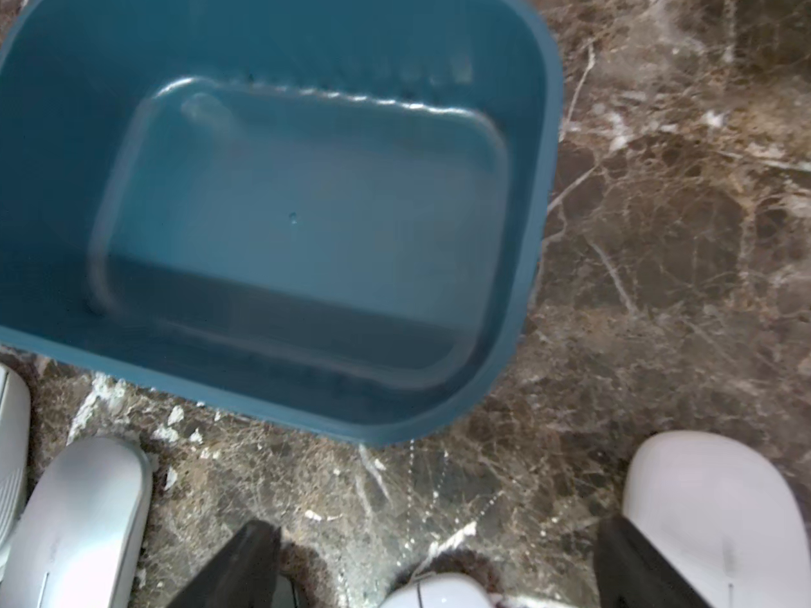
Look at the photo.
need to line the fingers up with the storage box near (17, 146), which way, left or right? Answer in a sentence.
For alignment with the storage box, the direction of travel is left.
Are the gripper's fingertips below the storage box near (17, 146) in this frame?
Yes.
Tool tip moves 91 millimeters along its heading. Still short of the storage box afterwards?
yes
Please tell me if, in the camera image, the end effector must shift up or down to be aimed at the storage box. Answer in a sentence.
In this camera frame, the fingers aim at the storage box once they move up.
